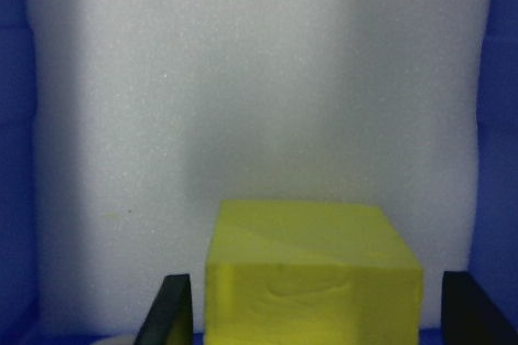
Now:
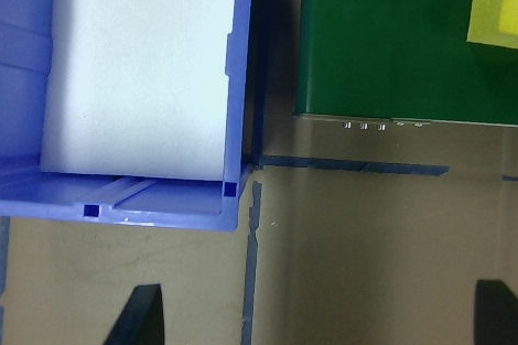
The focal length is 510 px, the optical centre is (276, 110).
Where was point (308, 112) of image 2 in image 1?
out of view
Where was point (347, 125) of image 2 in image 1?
out of view
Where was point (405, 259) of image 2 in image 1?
out of view
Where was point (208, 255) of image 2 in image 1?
out of view
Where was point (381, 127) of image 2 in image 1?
out of view
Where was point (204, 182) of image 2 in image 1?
hidden
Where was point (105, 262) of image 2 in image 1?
out of view
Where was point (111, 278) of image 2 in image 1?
out of view
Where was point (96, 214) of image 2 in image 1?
out of view
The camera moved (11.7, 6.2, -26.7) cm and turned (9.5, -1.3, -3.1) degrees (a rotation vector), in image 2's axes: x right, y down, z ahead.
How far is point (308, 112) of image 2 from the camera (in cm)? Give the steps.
Match in image 1: out of view, so can't triangulate
Depth by eye ≈ 41.7 cm
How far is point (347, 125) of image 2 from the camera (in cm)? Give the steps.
Match in image 1: out of view, so can't triangulate
Depth by eye ≈ 48.5 cm
